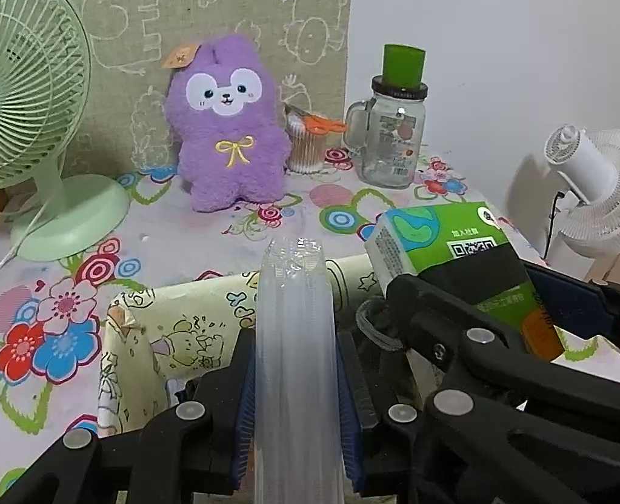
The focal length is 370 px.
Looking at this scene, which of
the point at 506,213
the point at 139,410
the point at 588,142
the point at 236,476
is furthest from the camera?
the point at 506,213

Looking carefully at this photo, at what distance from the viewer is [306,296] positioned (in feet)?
0.383

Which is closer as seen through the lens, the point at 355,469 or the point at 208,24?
the point at 355,469

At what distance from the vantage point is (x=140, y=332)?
0.207m

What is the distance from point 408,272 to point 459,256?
20 millimetres

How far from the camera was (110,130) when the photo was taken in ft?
1.508

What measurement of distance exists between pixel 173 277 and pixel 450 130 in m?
0.540

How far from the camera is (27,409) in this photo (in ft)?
0.716

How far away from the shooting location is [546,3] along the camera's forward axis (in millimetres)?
490

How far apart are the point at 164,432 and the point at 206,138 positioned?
1.243 ft

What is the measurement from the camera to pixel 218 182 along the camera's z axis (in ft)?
1.353

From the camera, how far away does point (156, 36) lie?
1.310 ft

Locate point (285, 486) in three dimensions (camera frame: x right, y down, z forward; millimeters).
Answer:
(-5, 60, 82)

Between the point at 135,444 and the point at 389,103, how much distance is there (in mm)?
441

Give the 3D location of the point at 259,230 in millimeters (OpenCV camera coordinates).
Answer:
(-56, -23, 409)

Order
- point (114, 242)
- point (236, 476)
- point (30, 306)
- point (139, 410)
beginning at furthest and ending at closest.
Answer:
point (114, 242)
point (30, 306)
point (139, 410)
point (236, 476)

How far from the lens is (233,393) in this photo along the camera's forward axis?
8.6 centimetres

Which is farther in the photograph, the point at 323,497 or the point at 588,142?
the point at 588,142

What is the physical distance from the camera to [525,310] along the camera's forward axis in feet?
0.376

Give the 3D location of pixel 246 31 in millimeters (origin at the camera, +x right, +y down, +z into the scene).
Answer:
(-81, -296, 432)

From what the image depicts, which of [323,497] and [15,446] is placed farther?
[15,446]

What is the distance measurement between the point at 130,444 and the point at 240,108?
39.3cm

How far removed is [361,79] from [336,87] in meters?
0.042
